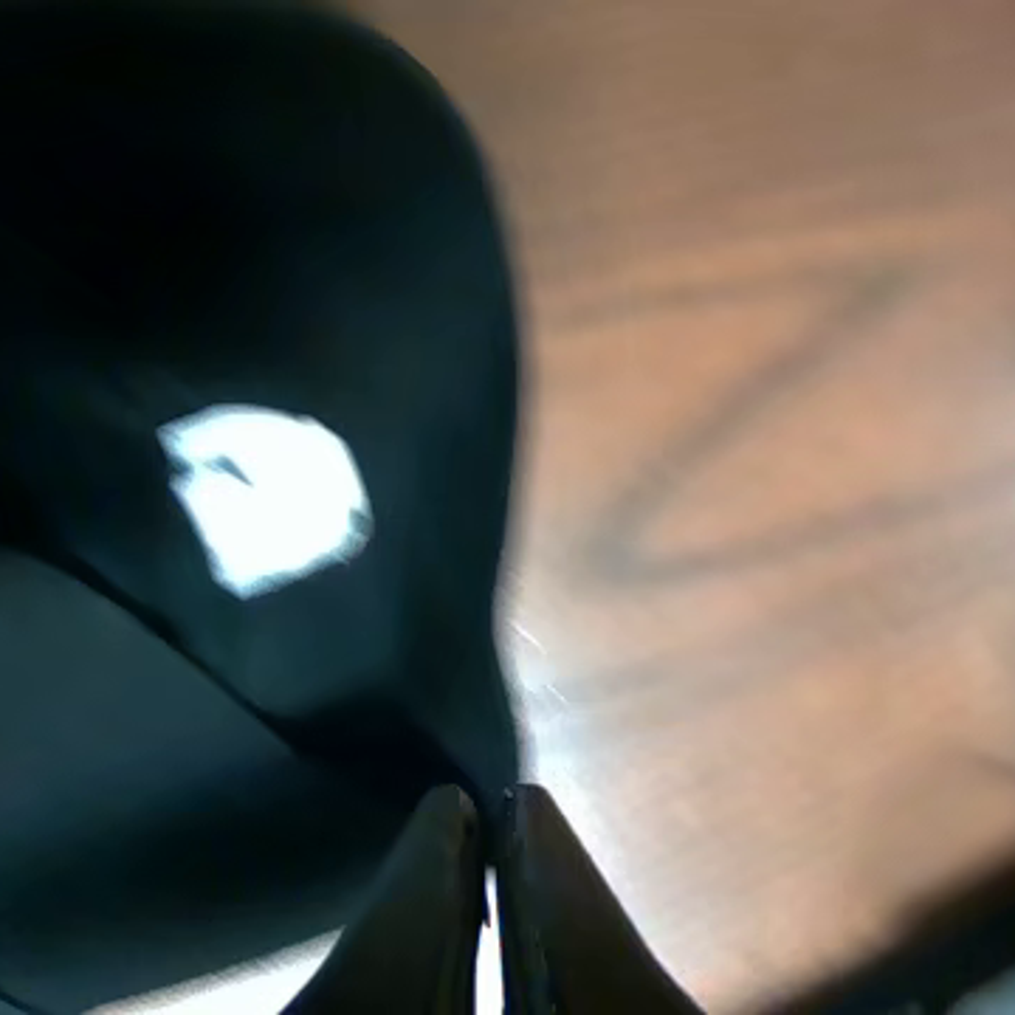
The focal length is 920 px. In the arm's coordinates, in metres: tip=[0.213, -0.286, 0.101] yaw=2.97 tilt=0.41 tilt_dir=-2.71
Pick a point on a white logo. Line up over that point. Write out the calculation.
White logo: pixel (266, 480)
Where the gripper would land: (315, 567)
Error right in the image ≈ -0.009 m
Error up in the image ≈ 0.019 m
Image right, in the arm's axes = (cos(yaw), sin(yaw)) = (cos(2.97), sin(2.97)) = (-0.985, 0.171)
Image up, in the arm's axes = (-sin(yaw), cos(yaw)) = (-0.171, -0.985)
Move = error right × image right + error up × image up = -0.009 × (-0.985, 0.171) + 0.019 × (-0.171, -0.985) = (0.006, -0.020) m
Goal = tip + move = (0.213, -0.286) + (0.006, -0.020) = (0.219, -0.306) m
Distance to move = √(0.006² + (-0.020)²) = 0.021 m
Lined up already (within 0.02 m)? 0.021 ≥ 0.02, so no
